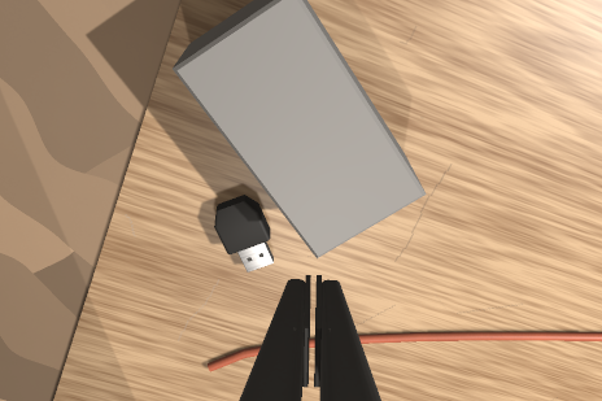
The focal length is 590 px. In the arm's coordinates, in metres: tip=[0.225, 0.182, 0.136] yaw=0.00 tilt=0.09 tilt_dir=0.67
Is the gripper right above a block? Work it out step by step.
Block: pixel (299, 118)
Where the gripper would land: (298, 143)
Gap right in the picture ~ 0.000 m
Gap up in the picture ~ 0.009 m
Picture right, in the arm's axes = (cos(yaw), sin(yaw)) = (cos(0.00), sin(0.00)) = (1.000, 0.000)
Picture up, in the arm's axes = (-sin(yaw), cos(yaw)) = (0.000, 1.000)
Move = gap right * picture right + gap up * picture up = 0.000 * (1.000, 0.000) + 0.009 * (0.000, 1.000) = (0.000, 0.009) m
Target = tip + move = (0.225, 0.182) + (0.000, 0.009) = (0.225, 0.191) m
Length of the move = sqrt(0.000**2 + 0.009**2) = 0.009 m
Lined up (within 0.02 m)? 0.009 < 0.02, so yes
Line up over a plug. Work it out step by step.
Plug: pixel (244, 231)
Where the gripper would land: (298, 143)
Gap right in the picture ~ -0.020 m
Gap up in the picture ~ -0.049 m
Picture right, in the arm's axes = (cos(yaw), sin(yaw)) = (cos(0.00), sin(0.00)) = (1.000, 0.000)
Picture up, in the arm's axes = (-sin(yaw), cos(yaw)) = (0.000, 1.000)
Move = gap right * picture right + gap up * picture up = -0.020 * (1.000, 0.000) + (-0.049) * (0.000, 1.000) = (-0.020, -0.049) m
Target = tip + move = (0.225, 0.182) + (-0.020, -0.049) = (0.205, 0.133) m
Length of the move = sqrt((-0.020)**2 + (-0.049)**2) = 0.053 m
Already lined up (within 0.02 m)? 0.053 >= 0.02, so no
